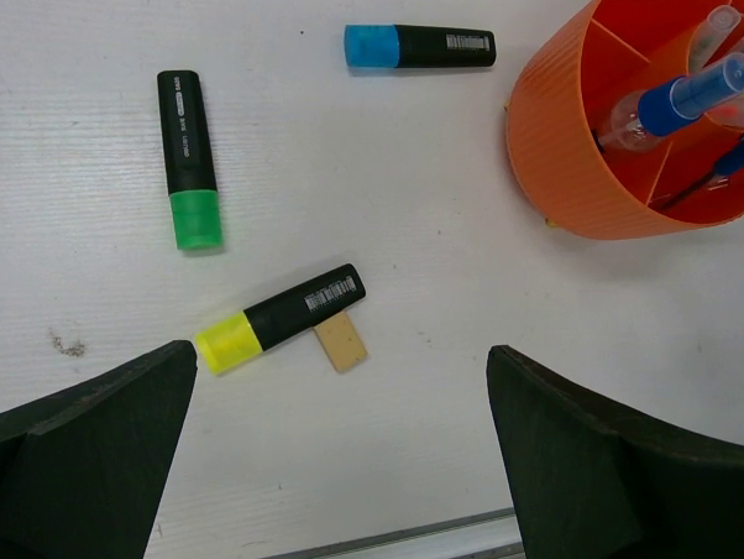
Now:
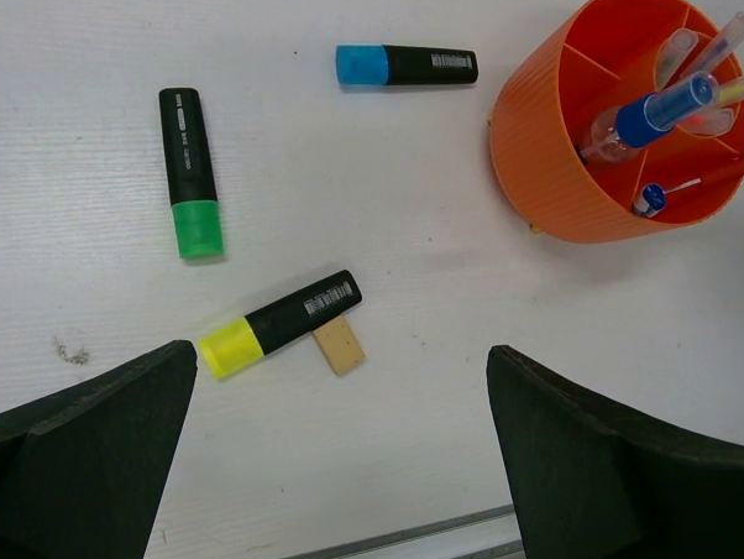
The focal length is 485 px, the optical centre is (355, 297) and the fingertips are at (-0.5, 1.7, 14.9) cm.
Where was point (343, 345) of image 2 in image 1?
[345, 342]
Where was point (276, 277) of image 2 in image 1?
[277, 270]
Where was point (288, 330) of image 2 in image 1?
[288, 326]
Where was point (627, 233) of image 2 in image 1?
[645, 230]
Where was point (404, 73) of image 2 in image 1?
[417, 55]
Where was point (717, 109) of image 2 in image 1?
out of view
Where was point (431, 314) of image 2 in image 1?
[438, 311]
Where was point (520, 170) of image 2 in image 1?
[536, 159]
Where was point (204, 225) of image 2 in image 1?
[203, 216]
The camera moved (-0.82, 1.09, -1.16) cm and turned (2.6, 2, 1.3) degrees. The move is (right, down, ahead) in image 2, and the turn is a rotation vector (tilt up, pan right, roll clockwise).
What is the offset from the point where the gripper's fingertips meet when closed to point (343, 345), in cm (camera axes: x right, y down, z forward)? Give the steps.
In image 1: (345, 342)
Lens distortion: small
Corrected for the turn = (345, 342) rotated by (-2.6, -2, -1.3) degrees = (329, 365)
Shift in y = 365 - 345 = 20 px
Pixels from centre = 365 - 297 = 68 px
Depth = (focal length × move down - pixels from centre × move ahead) / shift = (485 × 1.09 - 68 × (-1.16)) / 20 = (528.65 - (-78.88)) / 20 = 607.53 / 20 = 30.4 cm
Right of the camera = (x - centre x) × depth / focal length = (343 - 355) × 30.4 / 485 = -0.8 cm
Down from the camera = (y - centre y) × depth / focal length = (345 - 297) × 30.4 / 485 = 3.0 cm
Offset = (right, down, depth) - fingertips = (-0.8, 3.0, 30.4) - (-0.5, 1.7, 14.9) = (-0.3, 1.3, 15.5) cm
Would the fingertips close on that exact spot? no
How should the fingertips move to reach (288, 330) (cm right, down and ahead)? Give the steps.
In image 1: (288, 326)
Lens distortion: small
Corrected for the turn = (288, 326) rotated by (-2.6, -2, -1.3) degrees = (271, 350)
Shift in y = 350 - 330 = 20 px
Pixels from centre = 350 - 297 = 53 px
Depth = (focal length × move down - pixels from centre × move ahead) / shift = (485 × 1.09 - 53 × (-1.16)) / 20 = (528.65 - (-61.48)) / 20 = 590.13 / 20 = 29.5 cm
Right of the camera = (x - centre x) × depth / focal length = (288 - 355) × 29.5 / 485 = -4.1 cm
Down from the camera = (y - centre y) × depth / focal length = (330 - 297) × 29.5 / 485 = 2.0 cm
Offset = (right, down, depth) - fingertips = (-4.1, 2.0, 29.5) - (-0.5, 1.7, 14.9) = (-3.6, 0.3, 14.6) cm
Would the fingertips close on that exact spot? no
